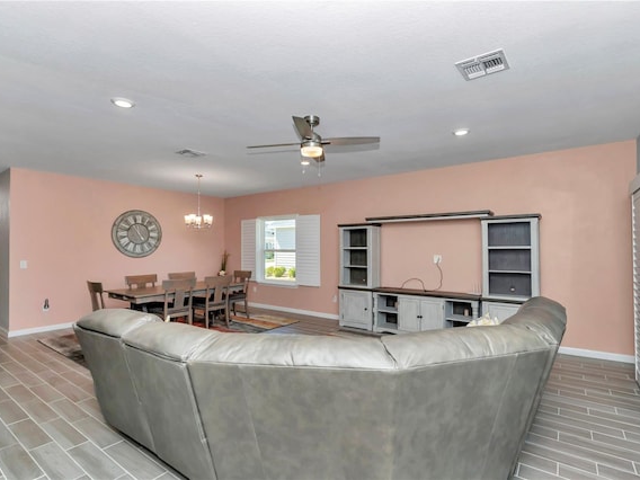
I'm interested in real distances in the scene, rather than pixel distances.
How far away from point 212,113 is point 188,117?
279mm

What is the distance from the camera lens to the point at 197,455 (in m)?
1.86

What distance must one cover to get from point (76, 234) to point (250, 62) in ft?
17.8

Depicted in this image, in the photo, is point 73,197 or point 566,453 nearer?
point 566,453

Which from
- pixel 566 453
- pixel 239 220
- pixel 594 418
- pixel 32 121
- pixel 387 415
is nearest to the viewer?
pixel 387 415

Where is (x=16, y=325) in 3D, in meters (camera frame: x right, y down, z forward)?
(-4.63, 1.30, 5.38)

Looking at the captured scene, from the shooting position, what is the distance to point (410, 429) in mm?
1538

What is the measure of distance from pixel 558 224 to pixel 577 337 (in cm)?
142

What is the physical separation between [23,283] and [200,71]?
5.21 m

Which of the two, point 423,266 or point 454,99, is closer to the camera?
point 454,99

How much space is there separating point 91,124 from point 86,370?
103 inches

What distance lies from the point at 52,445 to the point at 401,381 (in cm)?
254

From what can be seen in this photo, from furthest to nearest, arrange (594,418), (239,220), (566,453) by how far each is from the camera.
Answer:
1. (239,220)
2. (594,418)
3. (566,453)

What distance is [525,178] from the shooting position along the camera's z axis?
15.0 feet

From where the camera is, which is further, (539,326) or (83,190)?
(83,190)

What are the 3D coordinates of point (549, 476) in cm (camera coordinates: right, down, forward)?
(138, 142, 205)

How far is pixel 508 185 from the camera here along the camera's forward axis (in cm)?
470

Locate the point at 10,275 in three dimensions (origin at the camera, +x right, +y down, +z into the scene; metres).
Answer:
(-4.71, 0.54, 5.38)

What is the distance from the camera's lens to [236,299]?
6.32m

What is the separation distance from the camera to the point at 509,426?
179 cm

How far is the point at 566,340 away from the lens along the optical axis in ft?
14.2

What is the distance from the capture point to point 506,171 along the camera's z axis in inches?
186

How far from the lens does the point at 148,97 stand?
282 centimetres
